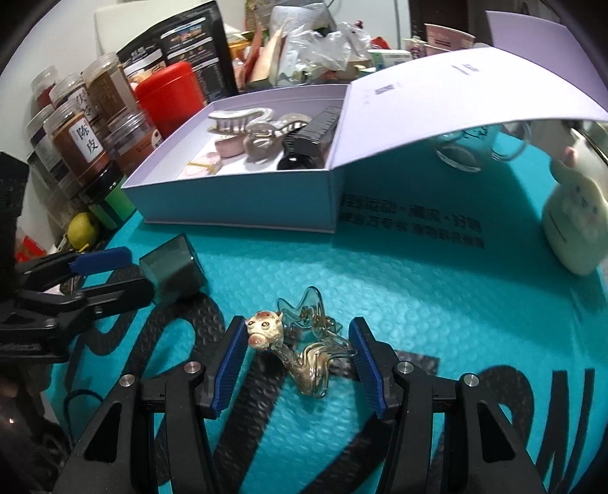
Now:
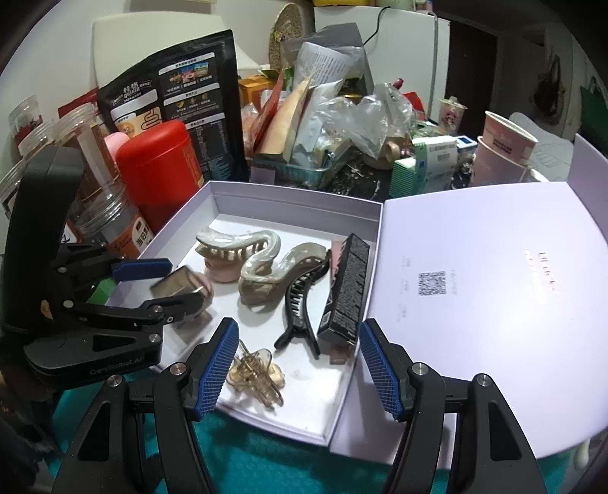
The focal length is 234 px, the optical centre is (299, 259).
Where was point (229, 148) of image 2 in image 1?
[224, 85]
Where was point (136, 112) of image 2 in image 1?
[144, 68]
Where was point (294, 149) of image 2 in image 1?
[278, 78]
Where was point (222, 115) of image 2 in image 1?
[217, 59]
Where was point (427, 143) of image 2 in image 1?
[382, 52]
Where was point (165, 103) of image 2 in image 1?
[169, 57]
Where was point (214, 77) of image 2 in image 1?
[207, 33]
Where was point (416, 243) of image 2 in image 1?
[372, 84]
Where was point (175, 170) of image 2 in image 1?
[185, 91]
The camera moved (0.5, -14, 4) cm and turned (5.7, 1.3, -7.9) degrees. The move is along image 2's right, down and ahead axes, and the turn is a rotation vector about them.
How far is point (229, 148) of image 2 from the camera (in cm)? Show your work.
In image 1: (224, 85)
Lens distortion: too large to triangulate
Depth ≈ 32.7 cm
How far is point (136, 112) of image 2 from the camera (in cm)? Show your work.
In image 1: (144, 68)
Lens distortion: too large to triangulate
Depth ≈ 23.7 cm
